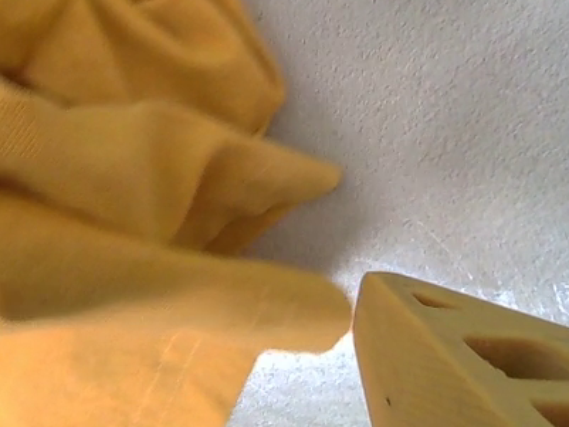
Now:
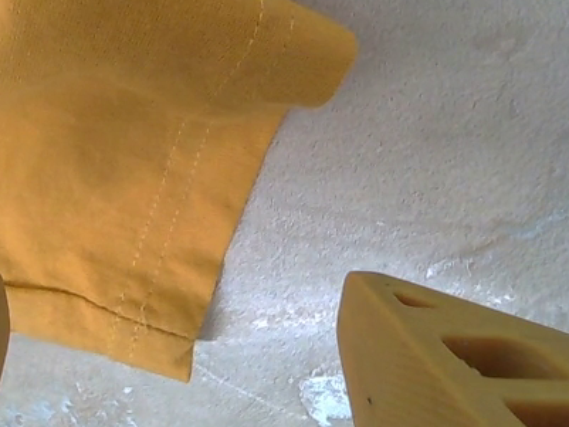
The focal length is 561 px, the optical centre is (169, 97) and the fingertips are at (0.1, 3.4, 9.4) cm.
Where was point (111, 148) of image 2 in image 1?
[105, 350]
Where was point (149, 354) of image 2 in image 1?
out of view
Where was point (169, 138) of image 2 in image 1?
[163, 341]
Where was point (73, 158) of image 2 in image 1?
[66, 358]
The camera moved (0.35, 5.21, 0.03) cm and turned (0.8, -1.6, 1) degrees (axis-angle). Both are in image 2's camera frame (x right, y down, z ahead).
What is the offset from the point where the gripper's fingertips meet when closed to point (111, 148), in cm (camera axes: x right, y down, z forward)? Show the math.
In image 1: (105, 350)
Lens distortion: small
Without the rotation = (105, 350) rotated by (-0.8, 1.6, -1) degrees = (125, 360)
Disparity in y = 360 − 148 = 212 px
Pixels from centre = 360 − 97 = 263 px
Depth = (focal length × move down − pixels from centre × move ahead) ÷ disparity = (561 × 5.21 − 263 × 0.03) ÷ 212 = (2922.81 − 7.89) ÷ 212 = 2914.92 ÷ 212 = 13.7 cm
Right of the camera = (x − centre x) × depth ÷ focal length = (111 − 169) × 13.7 ÷ 561 = -1.4 cm
Down from the camera = (y − centre y) × depth ÷ focal length = (148 − 97) × 13.7 ÷ 561 = 1.2 cm
Offset = (right, down, depth) − fingertips = (-1.4, 1.2, 13.7) − (0.1, 3.4, 9.4) = (-1.5, -2.2, 4.3) cm
Would closing now pinch that exact spot? no
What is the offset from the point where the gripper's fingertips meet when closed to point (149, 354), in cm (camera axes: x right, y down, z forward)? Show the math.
In image 1: out of view, so can't triangulate
Estimated depth ≈ 15.0 cm
Right of the camera = (x − centre x) × depth ÷ focal length = (149 − 169) × 15.0 ÷ 561 = -0.5 cm
Down from the camera = (y − centre y) × depth ÷ focal length = (354 − 97) × 15.0 ÷ 561 = 6.9 cm
Offset = (right, down, depth) − fingertips = (-0.5, 6.9, 15.0) − (0.1, 3.4, 9.4) = (-0.6, 3.5, 5.6) cm
Would closing now pinch that exact spot? no
